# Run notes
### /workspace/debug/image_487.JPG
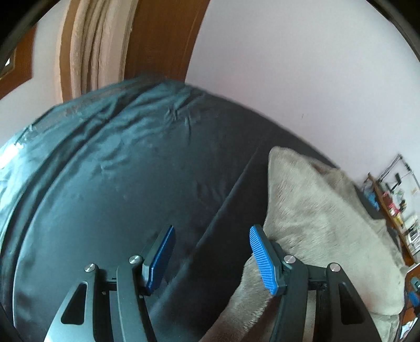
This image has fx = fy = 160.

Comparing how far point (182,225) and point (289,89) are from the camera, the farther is point (289,89).
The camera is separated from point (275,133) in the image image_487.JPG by thirty-two centimetres.
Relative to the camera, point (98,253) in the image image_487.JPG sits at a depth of ten centimetres.
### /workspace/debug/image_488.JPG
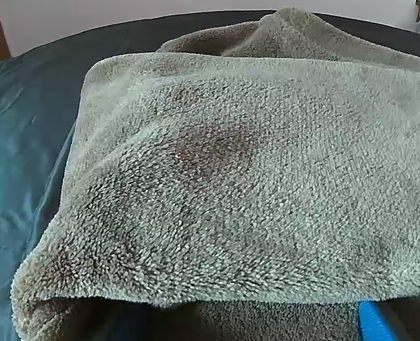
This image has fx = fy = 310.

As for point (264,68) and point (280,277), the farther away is point (264,68).
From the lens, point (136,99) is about fourteen centimetres away.
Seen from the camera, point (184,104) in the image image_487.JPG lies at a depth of twenty-nine centimetres.
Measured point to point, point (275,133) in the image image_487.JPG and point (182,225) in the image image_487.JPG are twenty-nine centimetres apart.
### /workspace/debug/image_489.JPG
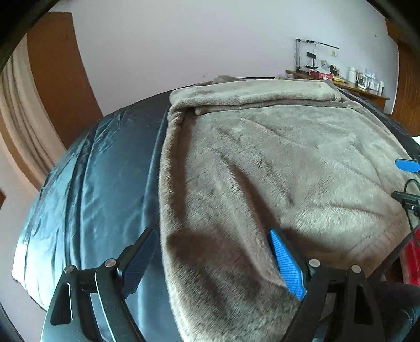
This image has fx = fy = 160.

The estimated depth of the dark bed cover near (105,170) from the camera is twenty-four centimetres.
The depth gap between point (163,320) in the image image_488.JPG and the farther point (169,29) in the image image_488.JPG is twenty-three centimetres.
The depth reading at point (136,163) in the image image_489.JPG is twenty-four centimetres.
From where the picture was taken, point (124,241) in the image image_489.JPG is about fifteen centimetres away.
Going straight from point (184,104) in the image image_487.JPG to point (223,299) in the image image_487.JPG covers thirty-one centimetres.
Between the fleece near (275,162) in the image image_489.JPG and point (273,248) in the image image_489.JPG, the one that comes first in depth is point (273,248) in the image image_489.JPG.
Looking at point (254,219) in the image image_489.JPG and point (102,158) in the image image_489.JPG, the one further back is point (102,158) in the image image_489.JPG.
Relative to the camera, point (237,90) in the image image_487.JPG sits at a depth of one hundred thirty-six centimetres.
